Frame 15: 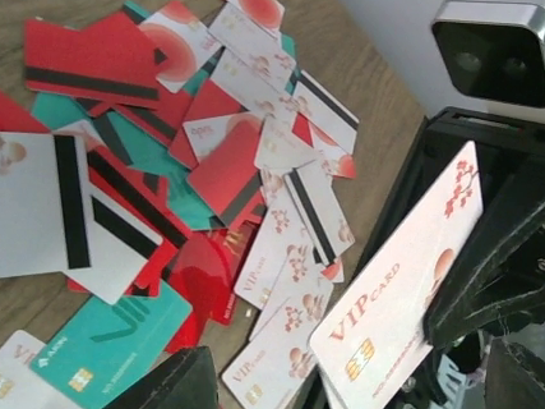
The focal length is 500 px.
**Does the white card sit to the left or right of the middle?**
left

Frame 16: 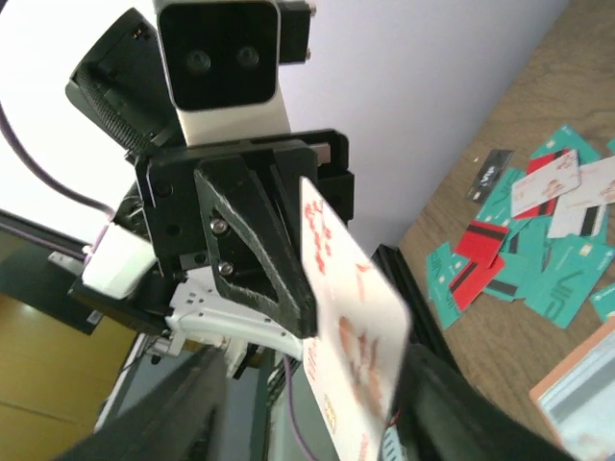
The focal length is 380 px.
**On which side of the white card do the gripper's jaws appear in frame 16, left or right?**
left

